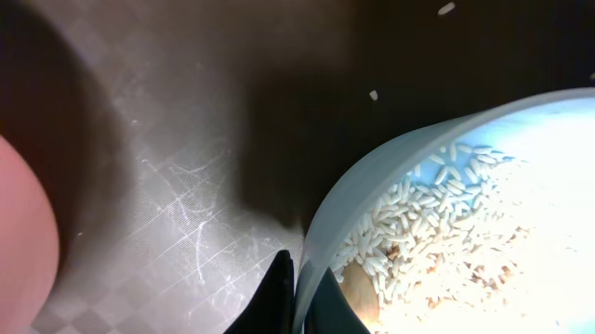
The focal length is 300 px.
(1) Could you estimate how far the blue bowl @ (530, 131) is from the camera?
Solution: 3.5 inches
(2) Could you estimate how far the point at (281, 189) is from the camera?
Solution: 4.2 inches
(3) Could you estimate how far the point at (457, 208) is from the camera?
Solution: 4.0 inches
